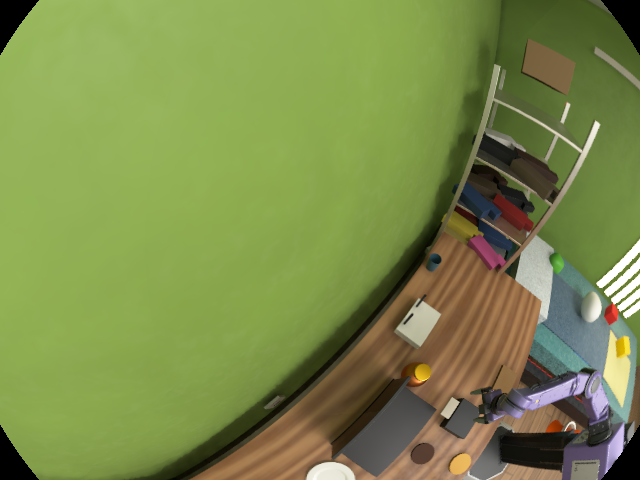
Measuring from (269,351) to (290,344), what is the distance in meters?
0.10

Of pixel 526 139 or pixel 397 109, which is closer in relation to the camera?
pixel 397 109

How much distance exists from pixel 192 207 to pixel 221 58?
0.467 ft

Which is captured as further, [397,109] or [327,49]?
[397,109]

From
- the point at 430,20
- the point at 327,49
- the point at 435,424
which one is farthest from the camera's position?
the point at 435,424

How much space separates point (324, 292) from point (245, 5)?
59.7cm

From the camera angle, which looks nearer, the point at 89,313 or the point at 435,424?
the point at 89,313

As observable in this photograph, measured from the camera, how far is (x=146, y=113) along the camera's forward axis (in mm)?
114

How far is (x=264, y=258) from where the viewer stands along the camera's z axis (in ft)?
1.06

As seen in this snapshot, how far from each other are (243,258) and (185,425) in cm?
63.0

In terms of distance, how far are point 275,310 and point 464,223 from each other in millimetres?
1248

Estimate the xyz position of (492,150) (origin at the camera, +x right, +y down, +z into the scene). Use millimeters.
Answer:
(795, -412, 751)

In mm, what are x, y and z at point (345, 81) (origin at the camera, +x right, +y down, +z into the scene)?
(34, -209, 240)

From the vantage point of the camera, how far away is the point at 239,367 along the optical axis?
46.1cm

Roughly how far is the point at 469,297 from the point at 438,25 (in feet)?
3.62

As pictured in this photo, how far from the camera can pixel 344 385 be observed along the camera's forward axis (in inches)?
28.96

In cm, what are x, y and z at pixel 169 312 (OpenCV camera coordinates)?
(-19.3, 9.3, 22.9)

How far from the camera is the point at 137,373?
0.22 m

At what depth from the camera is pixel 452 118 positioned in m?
0.68

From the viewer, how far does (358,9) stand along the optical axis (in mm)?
171

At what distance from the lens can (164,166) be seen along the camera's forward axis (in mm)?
150

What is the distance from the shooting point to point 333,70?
217 mm

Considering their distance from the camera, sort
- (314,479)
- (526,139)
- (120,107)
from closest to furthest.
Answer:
(120,107) → (314,479) → (526,139)
